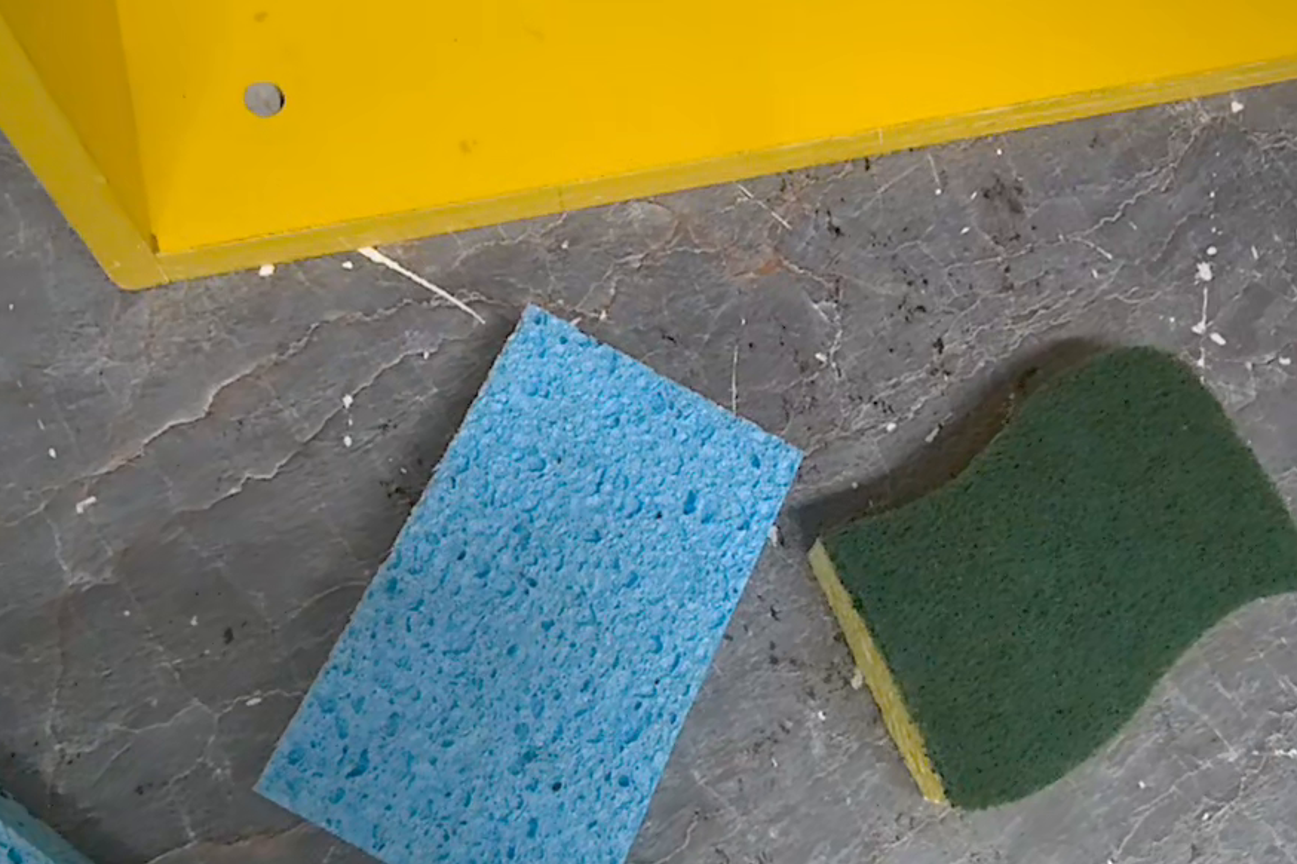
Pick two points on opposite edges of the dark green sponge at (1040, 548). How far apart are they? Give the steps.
Real span ≈ 8.2 cm
Edge pixels: (957, 418), (1141, 706)
Span in pixels = √((1141 - 957)² + (706 - 418)²) = 342 px
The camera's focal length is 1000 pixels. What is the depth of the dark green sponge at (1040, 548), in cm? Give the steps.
Depth = focal length · real span / span in pixels = 1000 · 8.2 / 342 = 24.0 cm
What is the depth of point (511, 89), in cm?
26.4
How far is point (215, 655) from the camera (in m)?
0.227
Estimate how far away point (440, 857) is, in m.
0.207
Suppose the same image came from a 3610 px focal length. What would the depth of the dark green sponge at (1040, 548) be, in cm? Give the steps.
Depth = focal length · real span / span in pixels = 3610 · 8.2 / 342 = 86.6 cm
